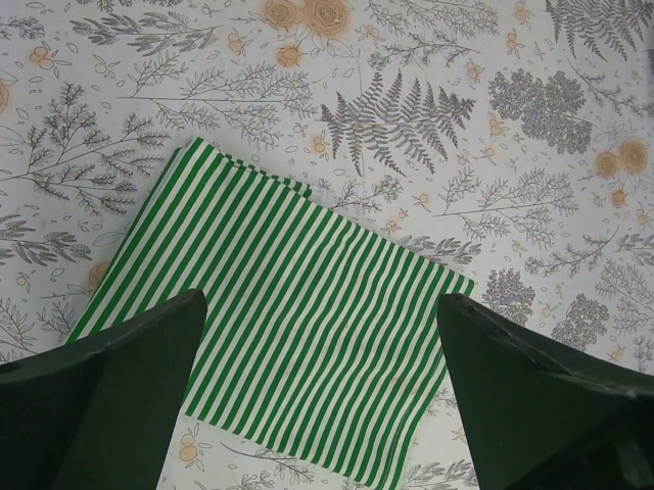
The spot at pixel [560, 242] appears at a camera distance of 0.401 m.
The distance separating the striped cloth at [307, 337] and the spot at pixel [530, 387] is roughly 0.247 m.
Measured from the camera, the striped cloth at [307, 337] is 0.321 m away.
